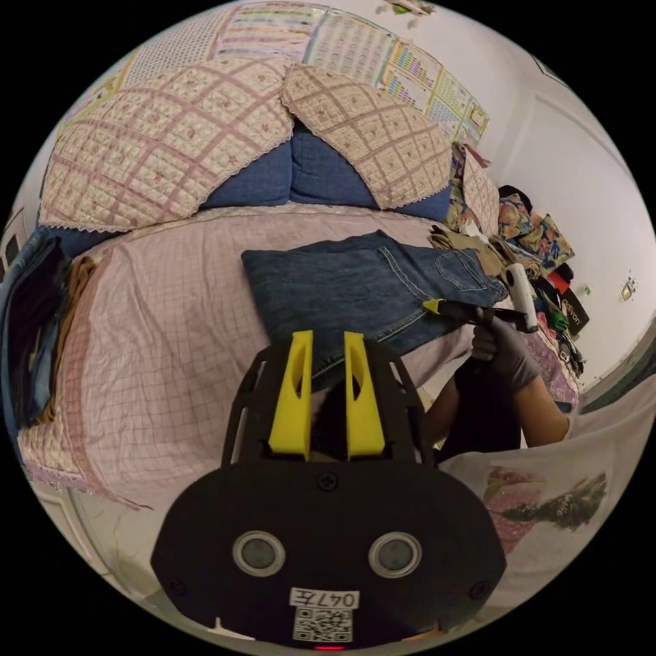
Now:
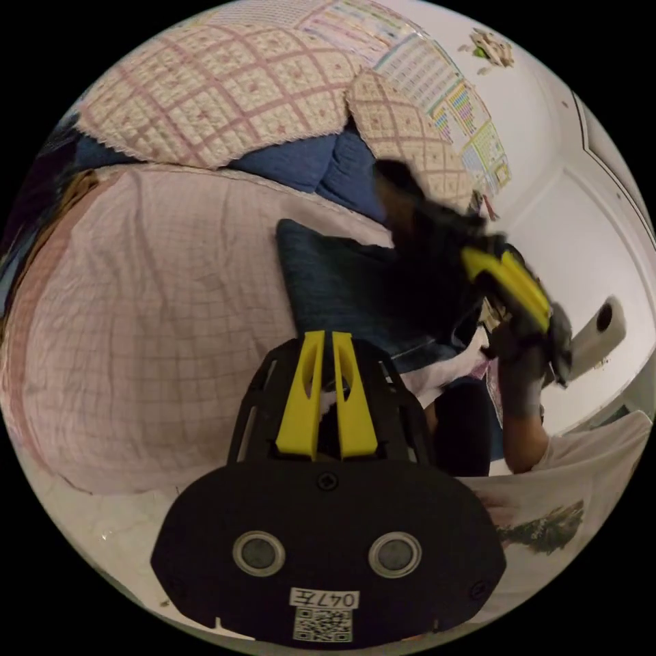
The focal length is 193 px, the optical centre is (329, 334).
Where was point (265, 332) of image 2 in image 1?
[248, 356]
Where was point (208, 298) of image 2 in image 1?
[201, 342]
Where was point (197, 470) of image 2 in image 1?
[214, 467]
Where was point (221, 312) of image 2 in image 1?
[212, 351]
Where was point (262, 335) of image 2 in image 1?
[245, 359]
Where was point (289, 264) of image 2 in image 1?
[261, 292]
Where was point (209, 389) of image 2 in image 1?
[214, 409]
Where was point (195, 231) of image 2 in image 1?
[183, 287]
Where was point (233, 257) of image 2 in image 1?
[216, 300]
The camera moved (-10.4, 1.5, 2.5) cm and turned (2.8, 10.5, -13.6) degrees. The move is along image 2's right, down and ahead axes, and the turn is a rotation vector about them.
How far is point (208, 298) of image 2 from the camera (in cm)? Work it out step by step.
In image 1: (201, 342)
Lens distortion: too large to triangulate
Estimated depth ≈ 20.8 cm
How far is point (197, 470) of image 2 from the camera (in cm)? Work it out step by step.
In image 1: (214, 467)
Lens distortion: too large to triangulate
Estimated depth ≈ 13.0 cm
